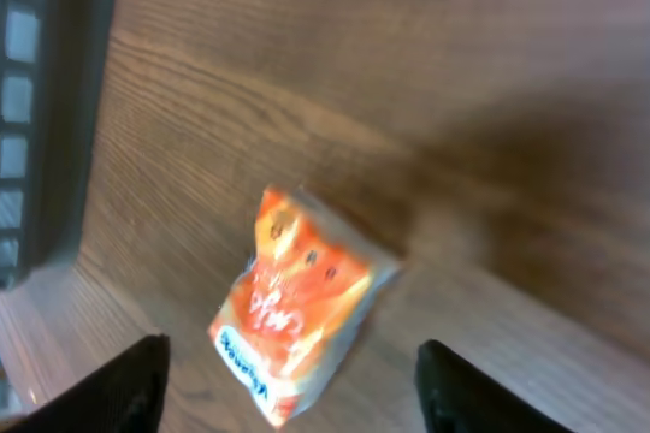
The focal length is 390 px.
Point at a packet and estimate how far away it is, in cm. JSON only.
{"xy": [297, 302], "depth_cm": 13.2}
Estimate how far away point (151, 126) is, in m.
0.240
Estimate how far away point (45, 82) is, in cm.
24.5
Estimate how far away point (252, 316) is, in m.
0.144
